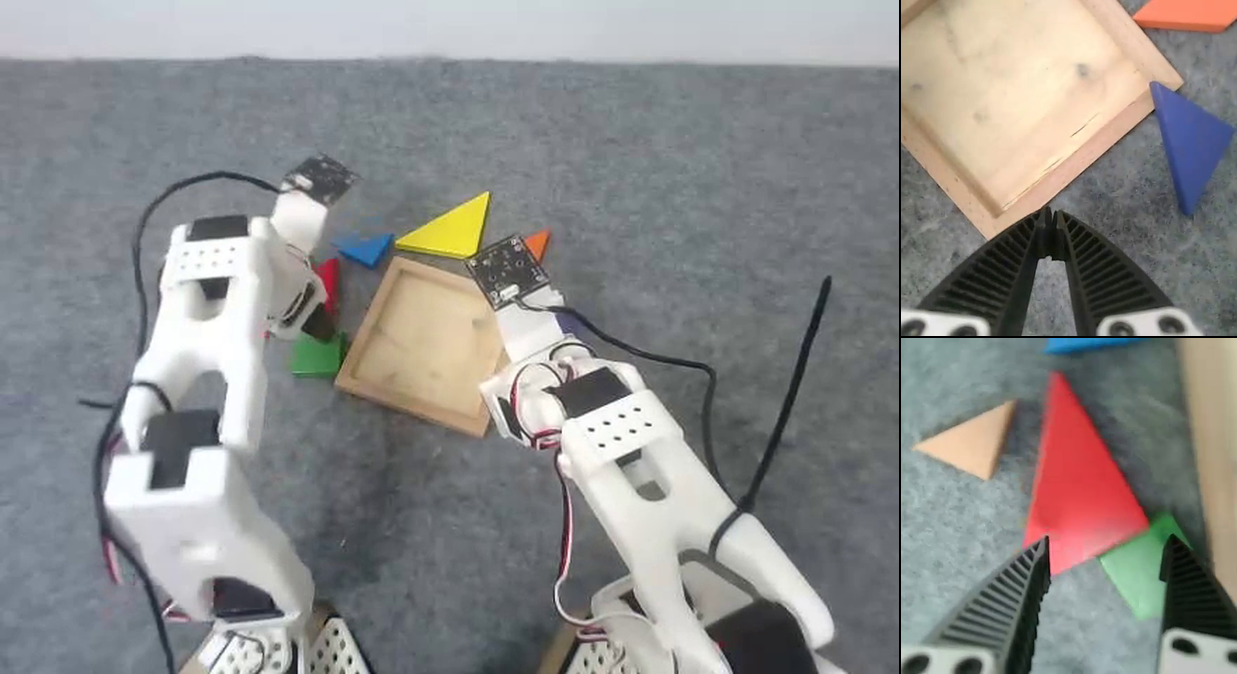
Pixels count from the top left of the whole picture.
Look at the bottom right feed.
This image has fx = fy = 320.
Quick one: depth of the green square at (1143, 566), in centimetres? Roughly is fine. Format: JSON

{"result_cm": 13}

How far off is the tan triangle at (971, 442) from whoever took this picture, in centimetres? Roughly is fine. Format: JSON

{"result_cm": 13}

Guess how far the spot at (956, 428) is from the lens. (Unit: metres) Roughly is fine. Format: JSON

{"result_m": 0.13}

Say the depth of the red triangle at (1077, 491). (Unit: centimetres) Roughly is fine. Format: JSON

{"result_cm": 13}

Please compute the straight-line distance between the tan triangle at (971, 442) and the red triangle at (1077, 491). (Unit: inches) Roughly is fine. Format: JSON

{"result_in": 2}

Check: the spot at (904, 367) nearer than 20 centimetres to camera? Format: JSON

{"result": true}

